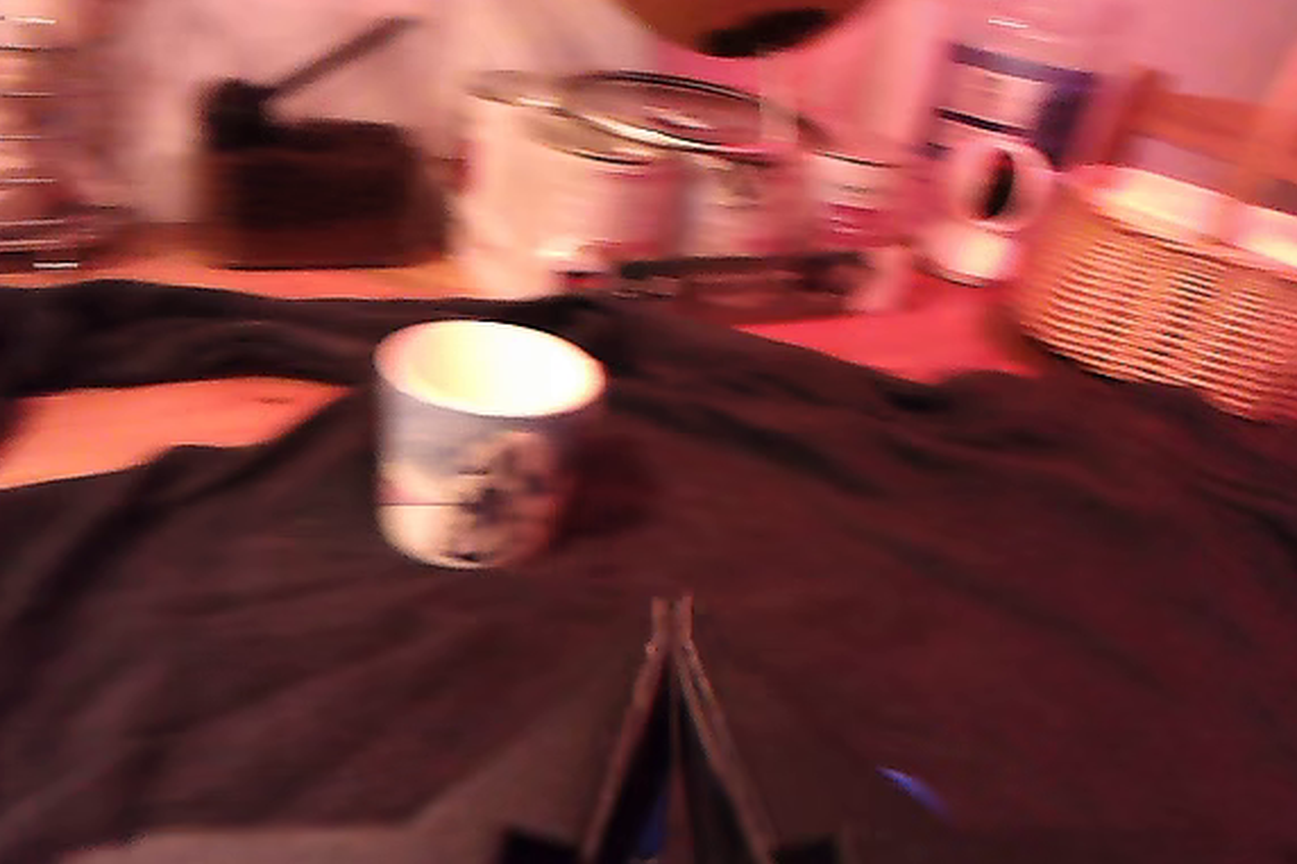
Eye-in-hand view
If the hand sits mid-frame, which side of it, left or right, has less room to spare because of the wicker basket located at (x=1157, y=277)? Right.
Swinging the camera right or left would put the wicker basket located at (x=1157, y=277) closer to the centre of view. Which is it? Right.
